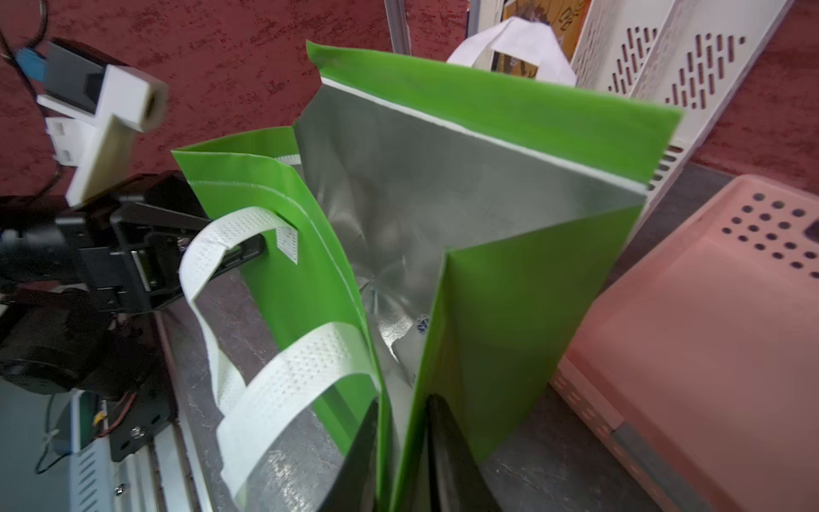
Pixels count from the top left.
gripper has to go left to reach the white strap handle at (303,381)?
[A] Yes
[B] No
A

